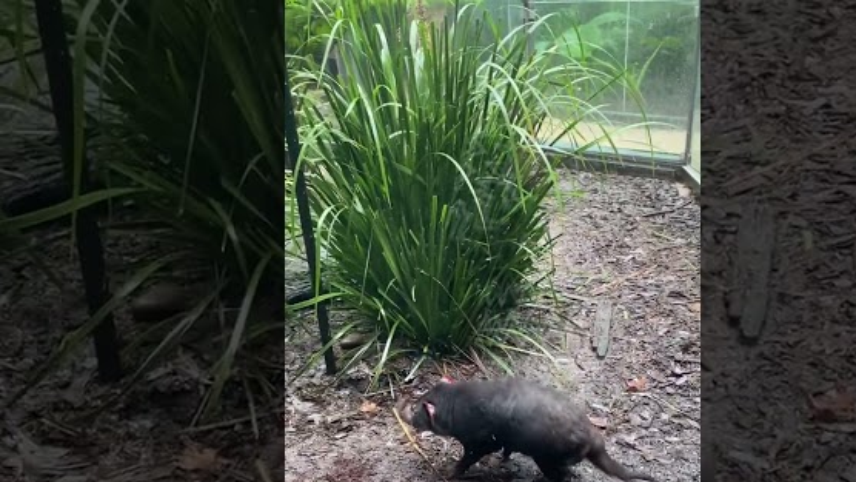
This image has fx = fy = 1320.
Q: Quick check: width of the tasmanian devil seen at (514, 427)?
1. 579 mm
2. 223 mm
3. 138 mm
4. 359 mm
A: 2
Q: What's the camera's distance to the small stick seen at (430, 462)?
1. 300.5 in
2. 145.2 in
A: 2
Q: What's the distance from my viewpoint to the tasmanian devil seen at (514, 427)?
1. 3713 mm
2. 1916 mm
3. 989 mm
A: 1
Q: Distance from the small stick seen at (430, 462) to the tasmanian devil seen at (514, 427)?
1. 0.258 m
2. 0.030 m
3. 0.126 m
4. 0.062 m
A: 1
